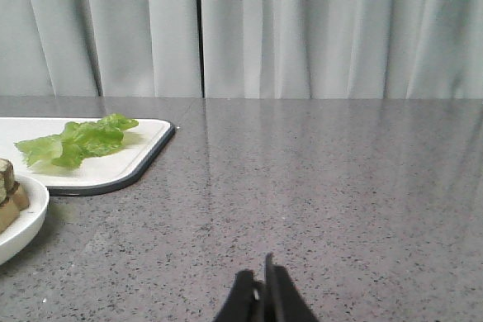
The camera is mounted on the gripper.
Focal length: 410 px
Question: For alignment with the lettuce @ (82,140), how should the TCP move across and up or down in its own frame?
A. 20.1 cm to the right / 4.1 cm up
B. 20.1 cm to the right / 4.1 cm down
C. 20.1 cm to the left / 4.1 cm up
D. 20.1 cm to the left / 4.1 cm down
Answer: D

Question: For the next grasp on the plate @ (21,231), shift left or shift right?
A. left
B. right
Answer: A

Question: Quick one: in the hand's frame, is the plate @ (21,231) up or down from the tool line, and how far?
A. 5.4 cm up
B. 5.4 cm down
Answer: B

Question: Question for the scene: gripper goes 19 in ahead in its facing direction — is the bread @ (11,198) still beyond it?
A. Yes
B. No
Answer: B

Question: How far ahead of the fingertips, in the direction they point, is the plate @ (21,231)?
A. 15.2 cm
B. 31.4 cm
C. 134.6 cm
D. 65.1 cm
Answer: A

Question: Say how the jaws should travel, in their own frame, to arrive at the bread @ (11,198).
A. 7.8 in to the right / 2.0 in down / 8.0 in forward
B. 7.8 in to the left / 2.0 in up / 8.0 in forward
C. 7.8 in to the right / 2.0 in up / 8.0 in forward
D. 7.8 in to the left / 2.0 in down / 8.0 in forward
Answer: D

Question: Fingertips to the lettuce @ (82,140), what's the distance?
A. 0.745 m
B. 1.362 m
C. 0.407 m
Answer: C

